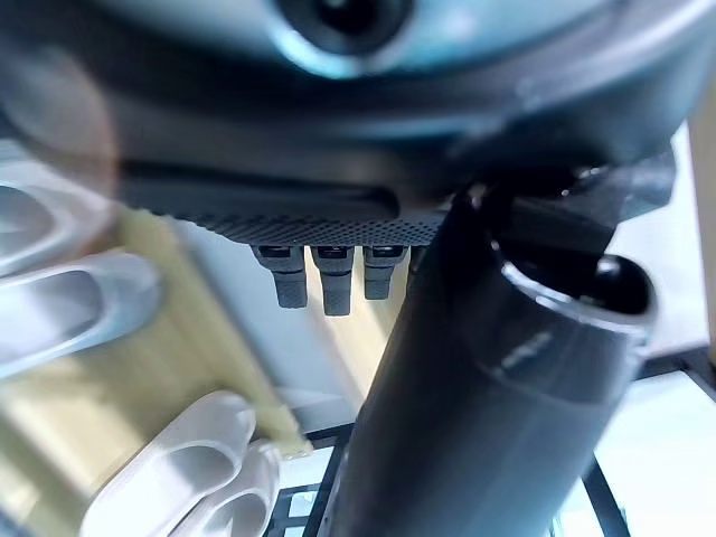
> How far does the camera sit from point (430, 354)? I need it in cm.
6.5 centimetres
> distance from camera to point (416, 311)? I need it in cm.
7.0 centimetres
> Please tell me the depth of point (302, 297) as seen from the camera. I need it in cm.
16.6 centimetres
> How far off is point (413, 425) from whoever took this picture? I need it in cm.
7.0 centimetres
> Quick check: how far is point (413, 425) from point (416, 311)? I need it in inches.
0.9 inches
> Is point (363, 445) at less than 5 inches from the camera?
yes
